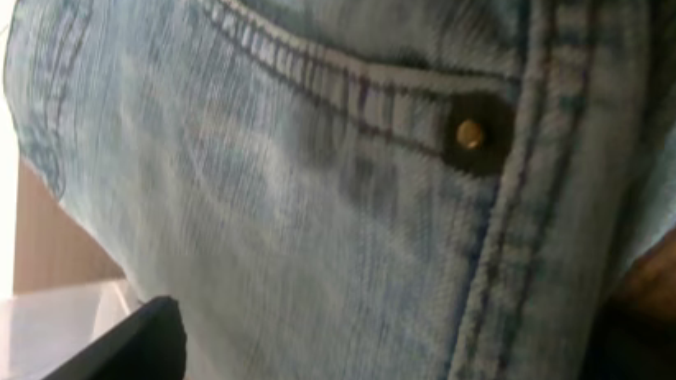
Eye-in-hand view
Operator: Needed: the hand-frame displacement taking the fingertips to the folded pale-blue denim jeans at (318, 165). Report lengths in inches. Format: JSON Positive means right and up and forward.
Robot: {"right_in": -0.2, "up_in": 0.9, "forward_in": 0.6}
